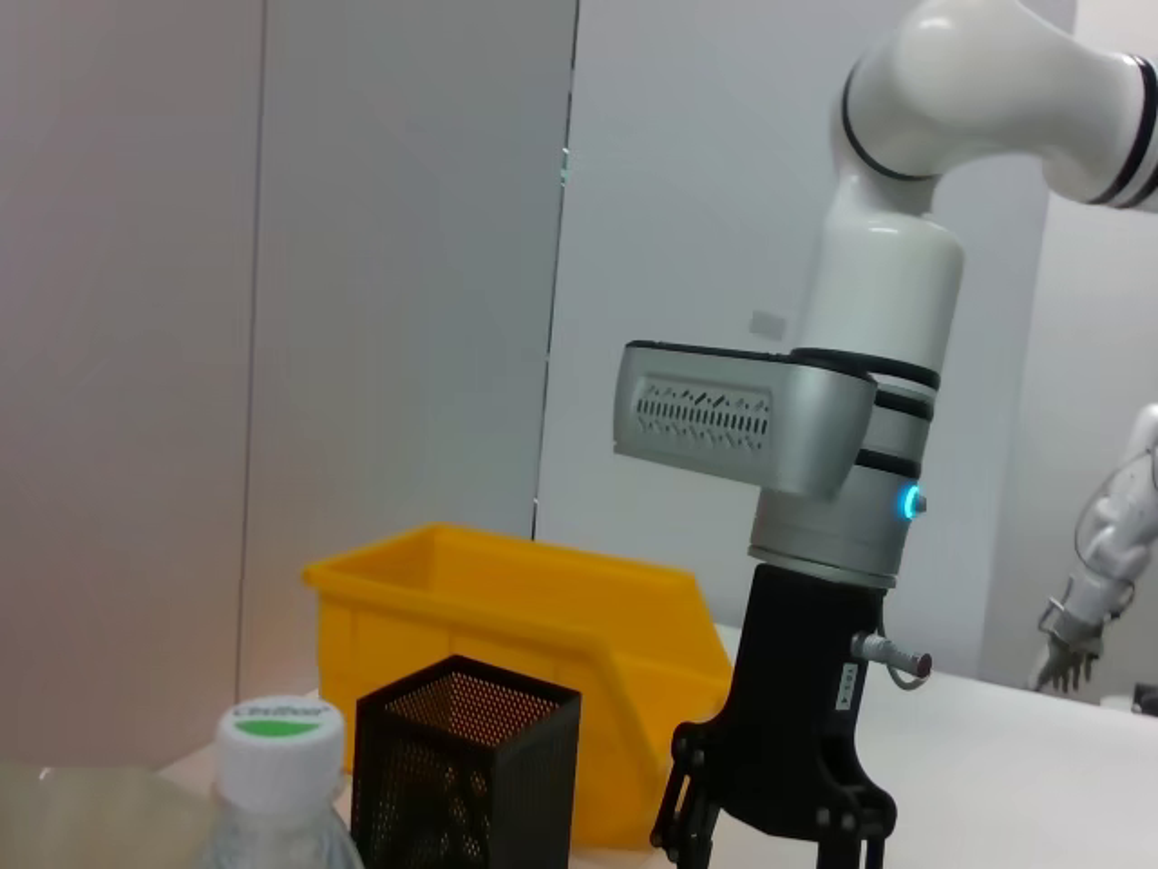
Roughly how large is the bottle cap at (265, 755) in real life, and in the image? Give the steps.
Actual size: about 3.0 cm
Opposite edges: (218, 755), (342, 755)
Apparent size = 342 - 218 = 124 px
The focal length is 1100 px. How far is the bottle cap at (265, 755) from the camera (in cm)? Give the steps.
Distance = focal length * actual size / apparent size = 1100 * 3.0 / 124 = 26.6 cm
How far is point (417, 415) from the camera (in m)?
0.809
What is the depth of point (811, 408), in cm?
38.5
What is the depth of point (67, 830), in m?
0.481
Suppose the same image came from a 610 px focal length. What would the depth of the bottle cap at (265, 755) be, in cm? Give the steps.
Distance = focal length * actual size / apparent size = 610 * 3.0 / 124 = 14.8 cm
